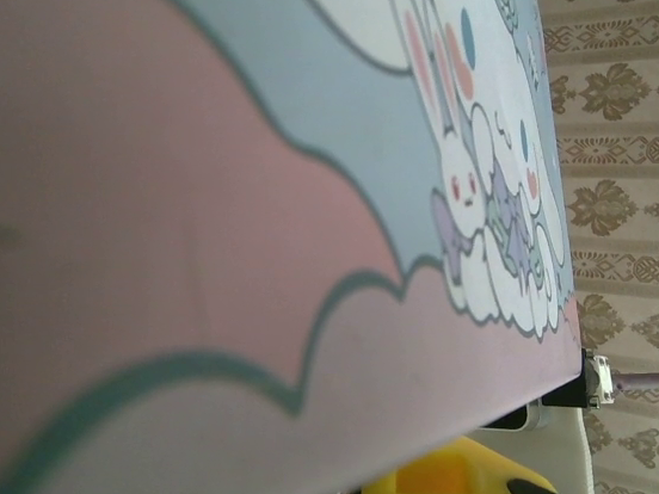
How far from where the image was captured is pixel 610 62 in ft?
1.88

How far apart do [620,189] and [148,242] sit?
2.114 feet

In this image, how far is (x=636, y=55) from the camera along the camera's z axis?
1.837ft

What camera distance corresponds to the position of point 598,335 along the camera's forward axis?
0.57 m

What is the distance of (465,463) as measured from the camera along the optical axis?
68 millimetres

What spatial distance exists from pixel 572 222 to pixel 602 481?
1.061 ft

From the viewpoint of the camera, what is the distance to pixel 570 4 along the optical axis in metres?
0.59

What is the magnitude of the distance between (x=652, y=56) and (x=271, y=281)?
26.66 inches

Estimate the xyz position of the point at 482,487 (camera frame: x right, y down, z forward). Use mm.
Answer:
(21, 33, 62)

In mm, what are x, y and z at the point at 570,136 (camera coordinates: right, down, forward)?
(303, -139, 588)

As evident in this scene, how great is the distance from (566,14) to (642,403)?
0.49 meters

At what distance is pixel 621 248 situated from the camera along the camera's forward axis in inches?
22.08

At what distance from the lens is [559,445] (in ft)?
0.60

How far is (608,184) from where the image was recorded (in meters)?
0.57

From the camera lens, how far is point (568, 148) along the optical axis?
588 millimetres

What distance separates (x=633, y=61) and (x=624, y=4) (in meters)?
0.07

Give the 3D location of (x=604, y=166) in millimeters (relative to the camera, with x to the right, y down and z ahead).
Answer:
(338, -99, 571)

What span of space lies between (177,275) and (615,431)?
2.206 feet
